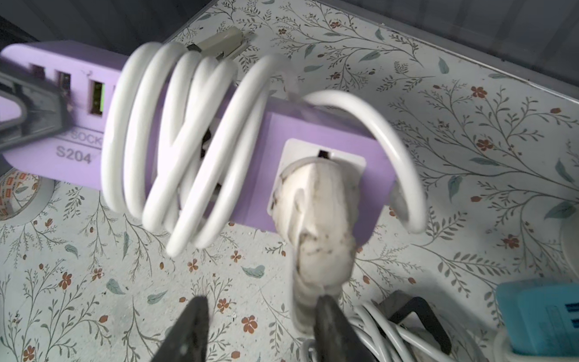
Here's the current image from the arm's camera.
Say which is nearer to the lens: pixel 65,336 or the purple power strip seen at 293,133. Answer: Going with the purple power strip seen at 293,133.
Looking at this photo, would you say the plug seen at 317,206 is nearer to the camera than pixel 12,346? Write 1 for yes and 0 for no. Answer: 1
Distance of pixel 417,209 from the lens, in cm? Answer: Around 11.4 centimeters.
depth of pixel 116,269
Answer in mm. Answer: It's 378 millimeters away.
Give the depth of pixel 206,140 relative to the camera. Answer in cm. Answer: About 10.4 centimeters from the camera.
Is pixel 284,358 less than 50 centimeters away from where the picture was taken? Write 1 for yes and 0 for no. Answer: 1
